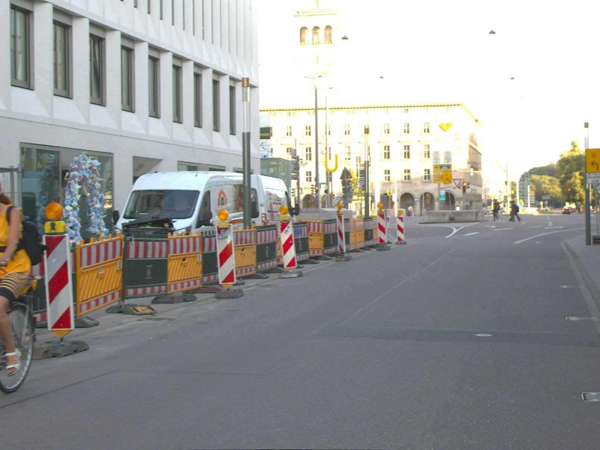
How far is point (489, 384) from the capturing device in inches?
444

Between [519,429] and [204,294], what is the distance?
1272 cm

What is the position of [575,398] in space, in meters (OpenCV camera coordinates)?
(2.26, 1.41, 10.60)

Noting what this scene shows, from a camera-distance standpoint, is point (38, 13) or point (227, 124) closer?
point (38, 13)

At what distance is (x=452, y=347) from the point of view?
14244mm

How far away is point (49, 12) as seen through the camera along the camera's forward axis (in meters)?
31.3

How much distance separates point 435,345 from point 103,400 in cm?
542

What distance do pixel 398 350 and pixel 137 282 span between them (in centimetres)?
640

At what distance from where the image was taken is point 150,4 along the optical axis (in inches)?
1543

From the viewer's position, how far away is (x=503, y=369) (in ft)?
40.6

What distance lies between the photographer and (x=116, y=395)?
10123 millimetres

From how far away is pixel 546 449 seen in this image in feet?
27.2

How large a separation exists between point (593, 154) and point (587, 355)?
33993 mm

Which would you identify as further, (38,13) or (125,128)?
(125,128)

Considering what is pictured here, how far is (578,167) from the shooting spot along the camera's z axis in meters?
46.9

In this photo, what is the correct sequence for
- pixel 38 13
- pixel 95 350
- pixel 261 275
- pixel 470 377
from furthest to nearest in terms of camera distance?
pixel 38 13
pixel 261 275
pixel 95 350
pixel 470 377

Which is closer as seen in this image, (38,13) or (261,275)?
(261,275)

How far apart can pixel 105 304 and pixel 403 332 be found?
14.7 feet

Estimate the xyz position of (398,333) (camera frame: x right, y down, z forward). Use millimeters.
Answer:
(1189, 1299, 15569)

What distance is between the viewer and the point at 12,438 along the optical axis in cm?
820

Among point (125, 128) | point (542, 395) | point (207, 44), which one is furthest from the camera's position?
point (207, 44)

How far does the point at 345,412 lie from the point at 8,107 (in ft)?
67.4

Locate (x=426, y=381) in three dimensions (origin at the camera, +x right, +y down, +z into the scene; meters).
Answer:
(1.12, 1.38, 11.41)
